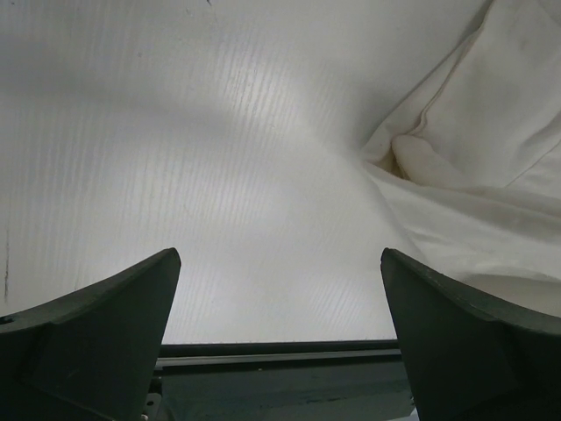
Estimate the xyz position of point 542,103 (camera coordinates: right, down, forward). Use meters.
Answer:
(0.243, -0.105, 0.319)

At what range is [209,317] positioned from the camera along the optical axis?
12.02 inches

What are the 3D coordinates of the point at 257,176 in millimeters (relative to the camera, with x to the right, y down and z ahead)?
(-19, -29, 255)

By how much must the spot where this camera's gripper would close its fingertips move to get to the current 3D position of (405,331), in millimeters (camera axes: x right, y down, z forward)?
(45, 24, -28)

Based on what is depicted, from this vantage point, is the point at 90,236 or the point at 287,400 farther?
the point at 287,400

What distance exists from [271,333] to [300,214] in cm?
13.6

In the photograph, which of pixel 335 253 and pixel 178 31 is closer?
pixel 178 31

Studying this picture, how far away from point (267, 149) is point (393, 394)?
0.425m

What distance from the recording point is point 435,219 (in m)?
0.281

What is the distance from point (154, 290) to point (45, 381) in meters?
0.056

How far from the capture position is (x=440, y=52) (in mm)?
257

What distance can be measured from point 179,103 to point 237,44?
5.1 cm

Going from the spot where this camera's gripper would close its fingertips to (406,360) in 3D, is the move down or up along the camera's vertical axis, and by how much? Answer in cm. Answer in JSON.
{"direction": "down", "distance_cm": 3.4}

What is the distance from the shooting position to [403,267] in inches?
4.84

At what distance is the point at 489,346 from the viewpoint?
72 mm

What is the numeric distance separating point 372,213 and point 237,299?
14.5cm

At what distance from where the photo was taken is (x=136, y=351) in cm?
10.7

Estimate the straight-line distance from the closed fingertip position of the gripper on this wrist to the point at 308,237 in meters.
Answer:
0.152

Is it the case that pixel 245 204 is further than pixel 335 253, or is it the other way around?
pixel 335 253

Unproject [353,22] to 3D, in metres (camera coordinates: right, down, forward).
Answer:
(0.047, -0.127, 0.225)

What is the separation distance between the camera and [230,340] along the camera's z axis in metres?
0.329

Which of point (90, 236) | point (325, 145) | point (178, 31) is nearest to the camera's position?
point (178, 31)

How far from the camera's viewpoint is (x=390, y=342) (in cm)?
43.4

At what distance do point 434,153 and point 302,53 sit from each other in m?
0.134

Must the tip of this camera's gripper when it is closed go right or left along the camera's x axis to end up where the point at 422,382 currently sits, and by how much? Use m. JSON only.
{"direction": "right", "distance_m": 0.045}

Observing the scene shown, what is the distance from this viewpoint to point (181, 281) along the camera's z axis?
0.277 m

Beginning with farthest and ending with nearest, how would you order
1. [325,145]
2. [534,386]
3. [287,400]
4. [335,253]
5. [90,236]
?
[287,400] > [335,253] > [325,145] > [90,236] > [534,386]
